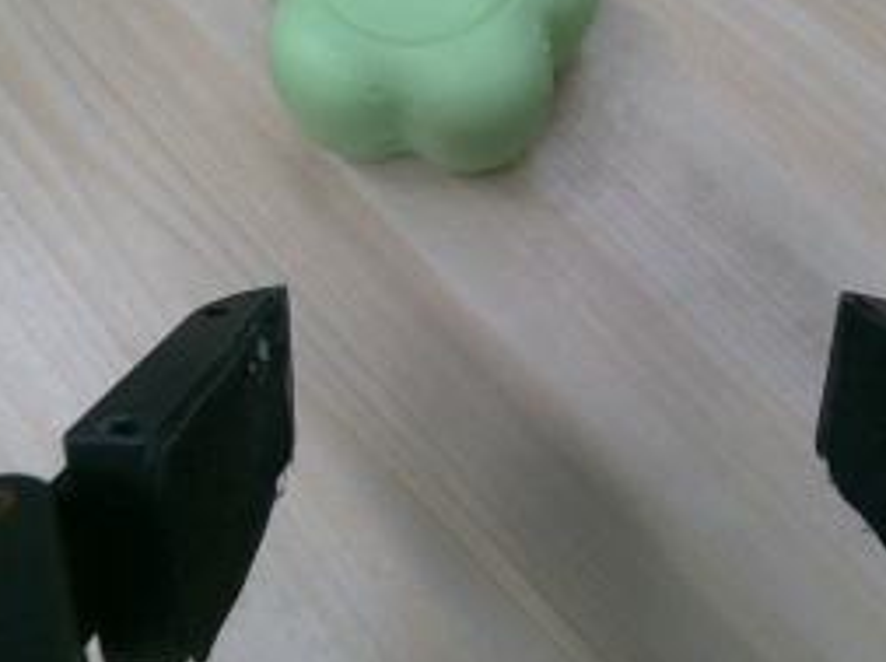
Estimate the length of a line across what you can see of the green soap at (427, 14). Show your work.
Actual size ≈ 5.7 cm
Opposite edges: (274, 14), (593, 14)
Size in pixels = 593 − 274 = 319 px
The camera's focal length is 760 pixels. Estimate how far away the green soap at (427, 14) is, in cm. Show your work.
Distance from the camera = focal length × actual size ÷ size in pixels = 760 × 5.7 ÷ 319 = 13.6 cm
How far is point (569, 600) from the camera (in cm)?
14.3
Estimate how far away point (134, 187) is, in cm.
16.1
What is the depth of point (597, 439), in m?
0.150
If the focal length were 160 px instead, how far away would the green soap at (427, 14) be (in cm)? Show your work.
Distance from the camera = focal length × actual size ÷ size in pixels = 160 × 5.7 ÷ 319 = 2.9 cm
